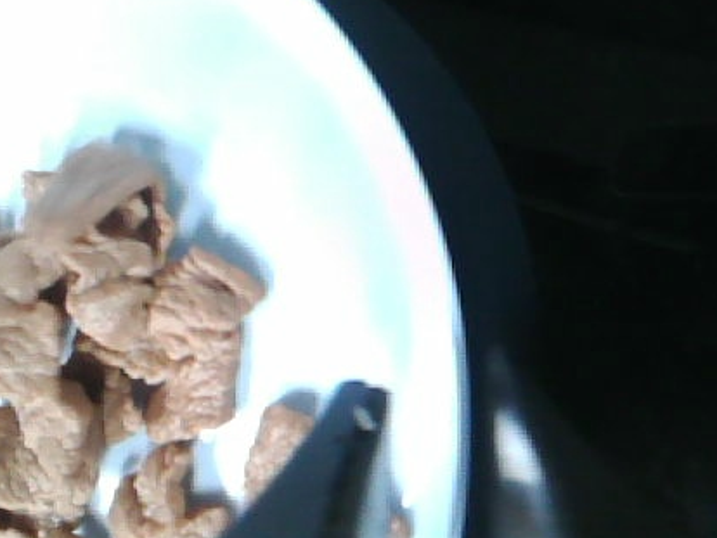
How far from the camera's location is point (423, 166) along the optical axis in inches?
4.68

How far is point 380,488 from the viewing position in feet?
0.39

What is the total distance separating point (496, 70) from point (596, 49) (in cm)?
1.7

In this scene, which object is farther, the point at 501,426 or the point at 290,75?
the point at 290,75

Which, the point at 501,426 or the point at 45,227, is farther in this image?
the point at 45,227

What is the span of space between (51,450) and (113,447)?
0.036 feet

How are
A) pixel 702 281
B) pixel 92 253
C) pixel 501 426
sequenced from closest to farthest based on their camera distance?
pixel 501 426
pixel 702 281
pixel 92 253

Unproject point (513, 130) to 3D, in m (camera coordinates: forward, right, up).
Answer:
(0.140, 0.026, 0.023)

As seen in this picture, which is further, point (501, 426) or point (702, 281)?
point (702, 281)

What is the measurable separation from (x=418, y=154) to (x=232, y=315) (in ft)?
0.18

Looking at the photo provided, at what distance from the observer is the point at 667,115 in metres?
0.13

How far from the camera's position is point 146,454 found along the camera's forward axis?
171mm

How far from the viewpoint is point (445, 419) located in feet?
0.38

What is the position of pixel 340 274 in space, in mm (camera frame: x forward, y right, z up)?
(146, -3, -1)

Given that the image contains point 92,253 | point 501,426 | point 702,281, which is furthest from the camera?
point 92,253

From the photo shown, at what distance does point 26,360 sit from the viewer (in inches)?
6.54

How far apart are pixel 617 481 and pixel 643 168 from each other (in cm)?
6.3

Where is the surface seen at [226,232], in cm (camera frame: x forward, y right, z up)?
(15.8, -2.4, 0.7)

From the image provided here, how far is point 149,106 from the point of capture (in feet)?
0.53

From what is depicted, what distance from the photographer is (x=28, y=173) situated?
171 millimetres

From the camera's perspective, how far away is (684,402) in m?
0.13

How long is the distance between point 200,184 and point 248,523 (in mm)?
89
